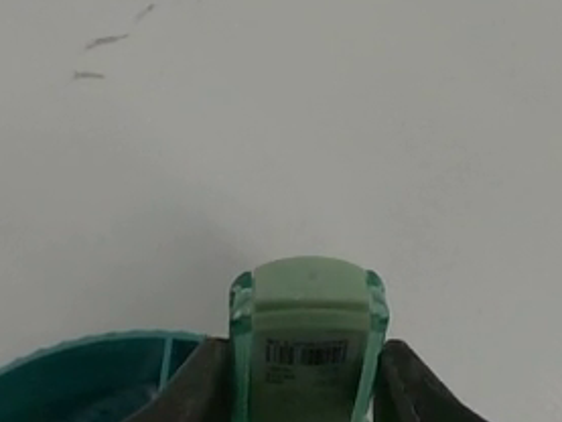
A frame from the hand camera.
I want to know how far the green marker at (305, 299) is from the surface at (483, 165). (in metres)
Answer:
~0.186 m.
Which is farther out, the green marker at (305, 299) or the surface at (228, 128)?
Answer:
The surface at (228, 128).
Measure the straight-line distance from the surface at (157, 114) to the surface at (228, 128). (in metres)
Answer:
~0.029 m.
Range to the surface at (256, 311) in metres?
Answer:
~0.129 m.
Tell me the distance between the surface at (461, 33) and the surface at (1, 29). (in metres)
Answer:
~0.191 m.
